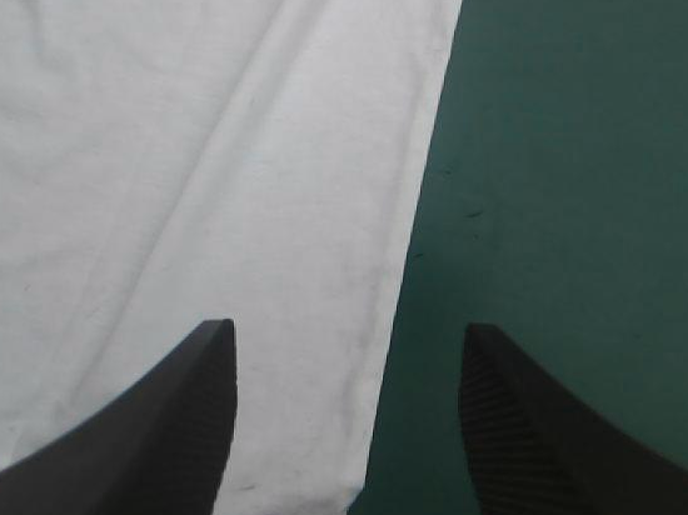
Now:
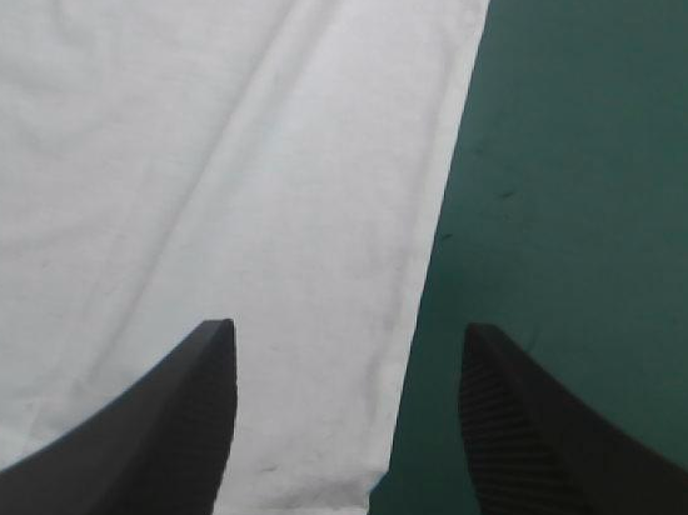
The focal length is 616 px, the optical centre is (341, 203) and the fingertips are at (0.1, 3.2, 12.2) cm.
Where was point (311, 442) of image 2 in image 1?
[290, 460]
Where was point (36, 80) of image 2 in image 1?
[18, 107]
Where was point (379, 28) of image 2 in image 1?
[351, 54]
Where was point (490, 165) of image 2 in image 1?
[459, 186]
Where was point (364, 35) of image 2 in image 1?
[336, 61]
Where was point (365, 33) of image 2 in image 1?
[337, 59]
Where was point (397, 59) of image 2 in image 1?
[368, 84]
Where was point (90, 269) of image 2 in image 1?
[71, 292]
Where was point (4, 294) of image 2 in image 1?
out of view
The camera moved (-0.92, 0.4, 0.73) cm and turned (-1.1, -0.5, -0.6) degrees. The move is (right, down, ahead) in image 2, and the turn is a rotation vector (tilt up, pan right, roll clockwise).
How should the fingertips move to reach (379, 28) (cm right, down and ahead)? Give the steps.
Same point in image 1: (351, 54)
Lens distortion: small
Without the rotation = (351, 54) rotated by (1.1, 0.5, 0.6) degrees = (358, 42)
Parallax in x = 358 − 379 = -21 px
Pixels from centre = 358 − 341 = 17 px
Depth = (focal length × move right − pixels from centre × move ahead) ÷ parallax = (616 × (-0.92) − 17 × 0.73) ÷ (-21) = (-566.72 − 12.41) ÷ (-21) = -579.13 ÷ (-21) = 27.6 cm
Right of the camera = (x − centre x) × depth ÷ focal length = (379 − 341) × 27.6 ÷ 616 = 1.7 cm
Down from the camera = (y − centre y) × depth ÷ focal length = (28 − 203) × 27.6 ÷ 616 = -7.8 cm
From the fingertips = (right, down, depth) − fingertips = (1.7, -7.8, 27.6) − (0.1, 3.2, 12.2) = (1.6, -11.0, 15.4) cm
Between the fingers? no
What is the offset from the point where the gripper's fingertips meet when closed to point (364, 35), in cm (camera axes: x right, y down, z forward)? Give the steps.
Same point in image 1: (336, 61)
Lens distortion: small
Without the rotation = (336, 61) rotated by (1.1, 0.5, 0.6) degrees = (343, 48)
Parallax in x = 343 − 364 = -21 px
Pixels from centre = 343 − 341 = 2 px
Depth = (focal length × move right − pixels from centre × move ahead) ÷ parallax = (616 × (-0.92) − 2 × 0.73) ÷ (-21) = (-566.72 − 1.46) ÷ (-21) = -568.18 ÷ (-21) = 27.1 cm
Right of the camera = (x − centre x) × depth ÷ focal length = (364 − 341) × 27.1 ÷ 616 = 1.0 cm
Down from the camera = (y − centre y) × depth ÷ focal length = (35 − 203) × 27.1 ÷ 616 = -7.4 cm
From the fingertips = (right, down, depth) − fingertips = (1.0, -7.4, 27.1) − (0.1, 3.2, 12.2) = (0.9, -10.6, 14.9) cm
Between the fingers? no
